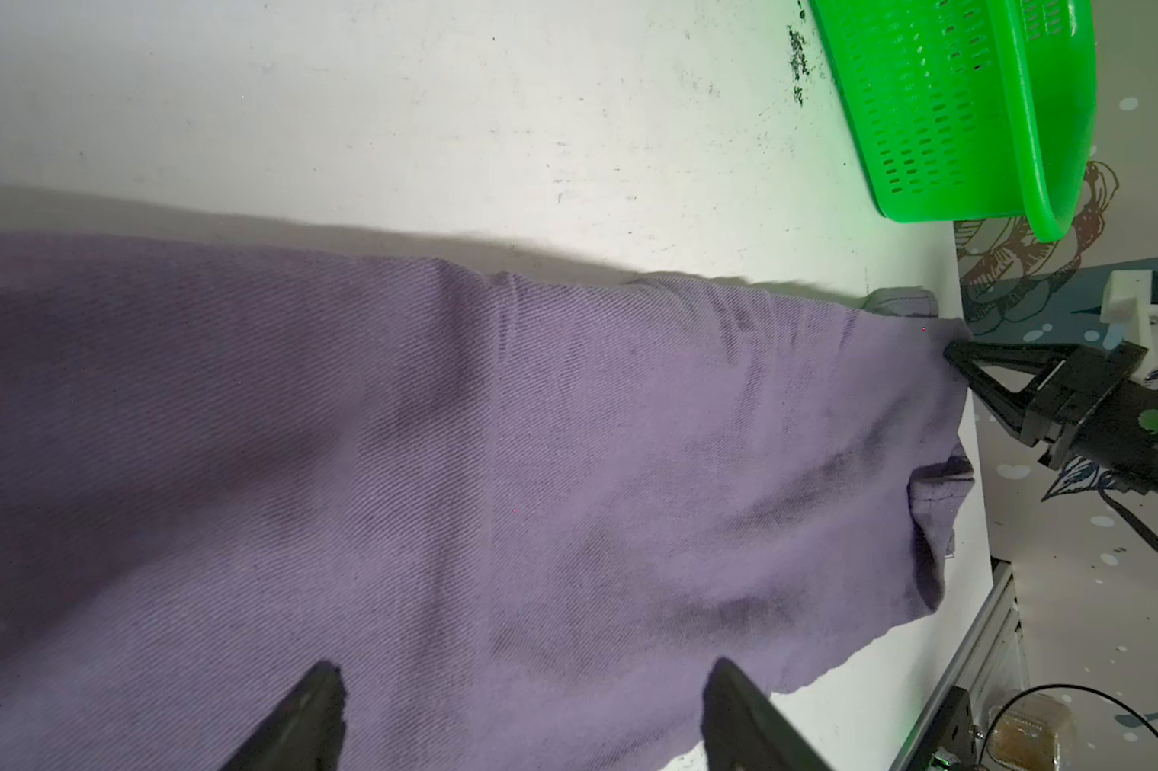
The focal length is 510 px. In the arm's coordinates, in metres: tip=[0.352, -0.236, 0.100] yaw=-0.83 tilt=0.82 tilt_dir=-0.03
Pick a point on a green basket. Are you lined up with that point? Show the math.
Green basket: at (957, 27)
Spot straight below the gripper: (388, 597)
Gap right in the image: about 0.312 m
Gap up in the image: about 0.261 m
Image right, in the arm's axes = (cos(yaw), sin(yaw)) = (cos(-0.83), sin(-0.83)) = (0.675, -0.738)
Image up, in the arm's axes = (-sin(yaw), cos(yaw)) = (0.738, 0.675)
Move = gap right * image right + gap up * image up = 0.312 * (0.675, -0.738) + 0.261 * (0.738, 0.675) = (0.403, -0.054) m
New position = tip + move = (0.352, -0.236) + (0.403, -0.054) = (0.755, -0.290) m
Distance to move = sqrt(0.403^2 + (-0.054)^2) = 0.407 m
Lined up (within 0.02 m)? 0.407 >= 0.02, so no
